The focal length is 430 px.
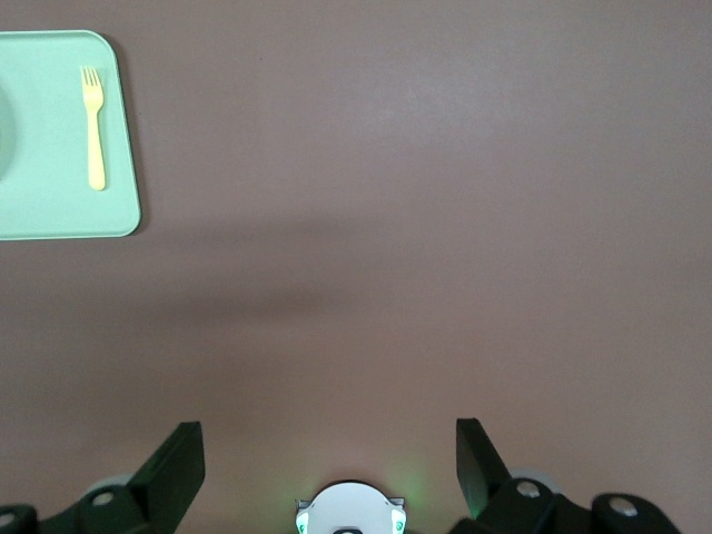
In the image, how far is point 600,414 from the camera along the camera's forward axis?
0.685 meters

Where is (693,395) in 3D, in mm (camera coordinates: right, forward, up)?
(530, 675, -201)

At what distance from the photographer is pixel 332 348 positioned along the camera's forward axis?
660mm

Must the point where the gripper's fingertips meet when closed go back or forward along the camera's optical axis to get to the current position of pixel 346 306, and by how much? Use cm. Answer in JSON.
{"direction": "forward", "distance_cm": 47.8}

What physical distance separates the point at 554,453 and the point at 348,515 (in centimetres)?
35.1

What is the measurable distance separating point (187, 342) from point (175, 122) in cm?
32.0

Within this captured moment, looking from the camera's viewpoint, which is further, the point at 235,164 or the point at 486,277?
the point at 486,277

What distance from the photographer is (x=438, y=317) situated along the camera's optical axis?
0.645 metres

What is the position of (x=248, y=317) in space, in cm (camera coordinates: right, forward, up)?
(-16.6, 64.8, -7.3)

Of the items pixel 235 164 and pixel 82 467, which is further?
pixel 82 467

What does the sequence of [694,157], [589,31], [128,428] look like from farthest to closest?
[128,428] > [694,157] > [589,31]

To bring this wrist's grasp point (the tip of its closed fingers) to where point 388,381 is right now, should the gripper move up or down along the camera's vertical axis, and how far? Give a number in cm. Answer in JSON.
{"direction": "down", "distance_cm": 11.6}

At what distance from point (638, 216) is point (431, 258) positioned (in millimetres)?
297

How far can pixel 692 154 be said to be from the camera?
579 mm

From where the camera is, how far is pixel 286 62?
1.820 feet

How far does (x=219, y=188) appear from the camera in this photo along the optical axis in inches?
23.53

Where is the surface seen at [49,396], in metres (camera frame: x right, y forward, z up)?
(-0.498, 0.686, -0.206)

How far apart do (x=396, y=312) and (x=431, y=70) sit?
13.20 inches

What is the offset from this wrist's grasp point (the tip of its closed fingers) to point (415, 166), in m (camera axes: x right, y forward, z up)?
(0.088, 0.424, 0.200)

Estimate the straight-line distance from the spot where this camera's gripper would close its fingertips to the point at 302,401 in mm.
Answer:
547

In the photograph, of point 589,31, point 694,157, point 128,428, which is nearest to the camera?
point 589,31

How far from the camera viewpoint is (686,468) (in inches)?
27.97

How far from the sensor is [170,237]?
2.022 ft

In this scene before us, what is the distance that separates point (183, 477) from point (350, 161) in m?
0.504

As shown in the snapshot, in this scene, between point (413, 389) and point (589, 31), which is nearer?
point (589, 31)

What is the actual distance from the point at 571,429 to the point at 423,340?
292 mm

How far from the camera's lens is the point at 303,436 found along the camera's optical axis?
0.701 m
